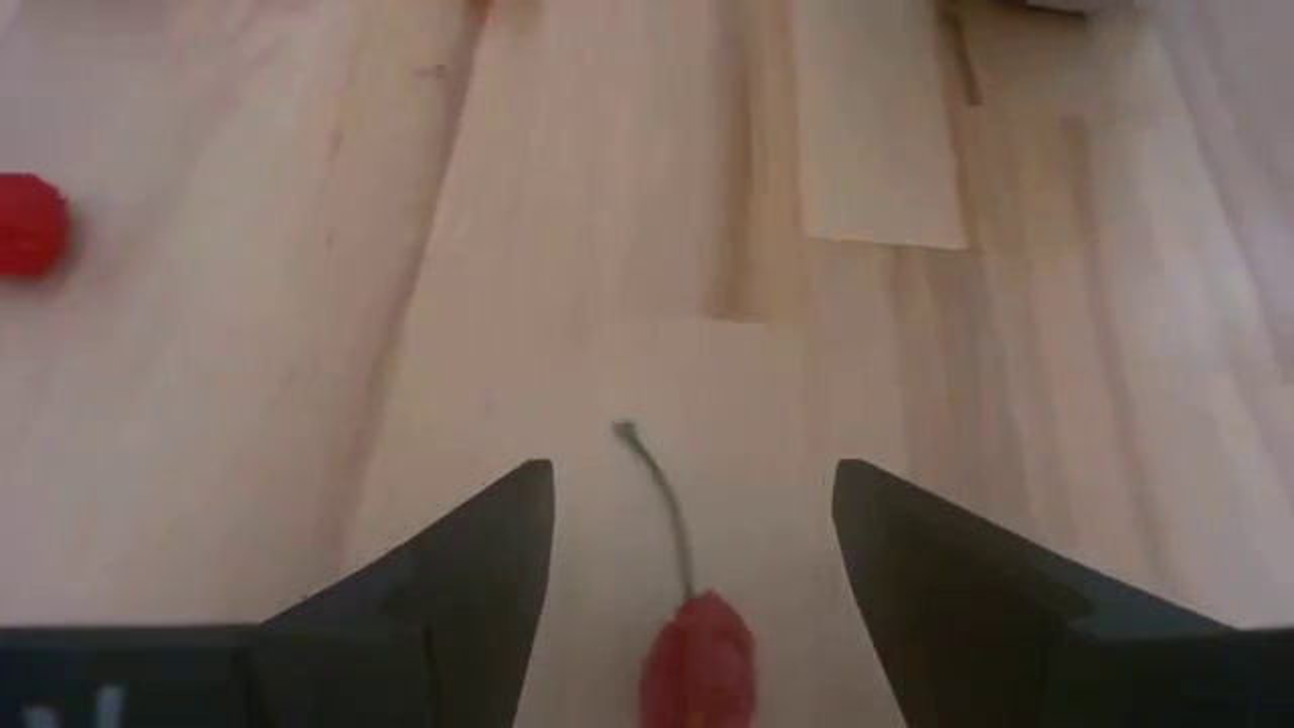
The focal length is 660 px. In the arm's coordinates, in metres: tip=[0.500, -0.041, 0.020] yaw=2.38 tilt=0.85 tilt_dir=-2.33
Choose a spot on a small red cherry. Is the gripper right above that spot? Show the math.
Small red cherry: pixel (698, 660)
Where the gripper would land: (693, 520)
Error right in the picture ≈ -0.001 m
Error up in the picture ≈ -0.027 m
Picture right, in the arm's axes = (cos(yaw), sin(yaw)) = (cos(2.38), sin(2.38)) = (-0.724, 0.690)
Picture up, in the arm's axes = (-sin(yaw), cos(yaw)) = (-0.690, -0.724)
Move = error right * picture right + error up * picture up = -0.001 * (-0.724, 0.690) + (-0.027) * (-0.690, -0.724) = (0.019, 0.019) m
Target = tip + move = (0.500, -0.041) + (0.019, 0.019) = (0.519, -0.022) m
Distance to move = sqrt(0.019^2 + 0.019^2) = 0.027 m
Lined up (within 0.02 m)? 0.027 >= 0.02, so no
